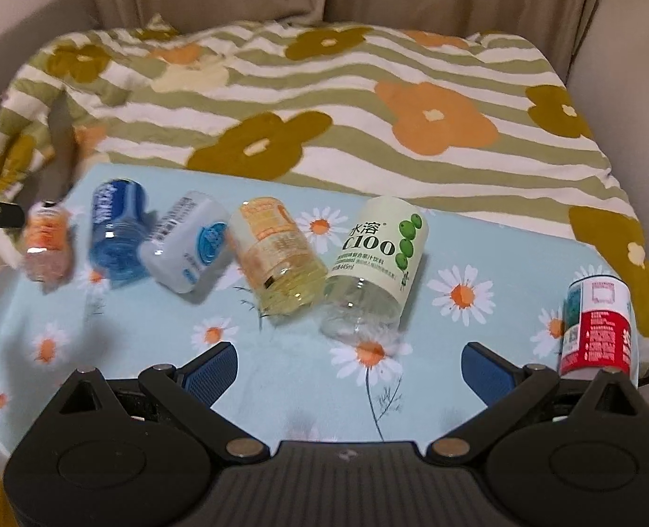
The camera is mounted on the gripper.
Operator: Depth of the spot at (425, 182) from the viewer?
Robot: roughly 60.8 centimeters
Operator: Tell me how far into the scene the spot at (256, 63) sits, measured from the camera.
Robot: roughly 91.5 centimeters
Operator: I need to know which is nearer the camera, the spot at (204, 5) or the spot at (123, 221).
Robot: the spot at (123, 221)
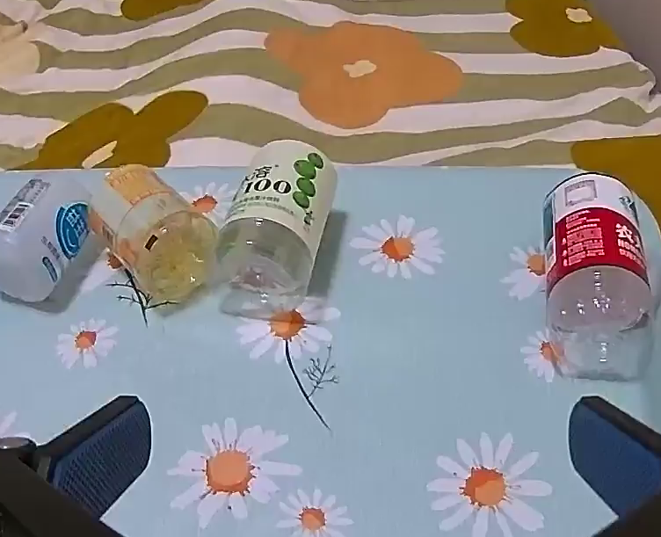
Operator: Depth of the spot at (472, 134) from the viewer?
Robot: roughly 81.4 centimeters
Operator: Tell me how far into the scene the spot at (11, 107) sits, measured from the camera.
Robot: roughly 94.3 centimeters
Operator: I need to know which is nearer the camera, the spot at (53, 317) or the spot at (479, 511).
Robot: the spot at (479, 511)
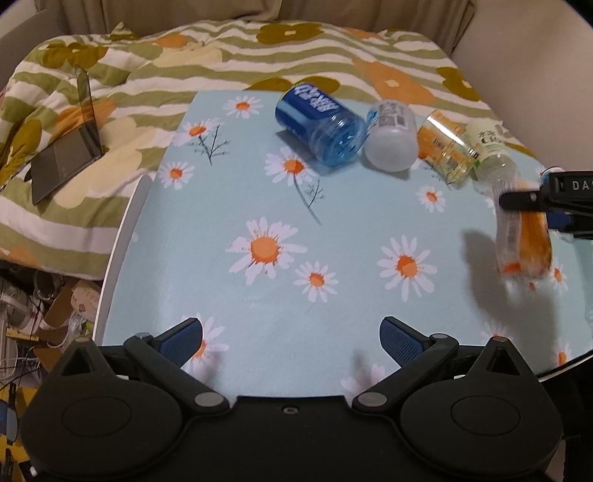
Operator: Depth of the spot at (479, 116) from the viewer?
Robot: roughly 68.9 centimeters
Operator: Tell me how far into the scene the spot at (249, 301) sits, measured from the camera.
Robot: roughly 21.8 centimeters
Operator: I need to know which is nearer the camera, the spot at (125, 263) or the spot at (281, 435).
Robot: the spot at (281, 435)
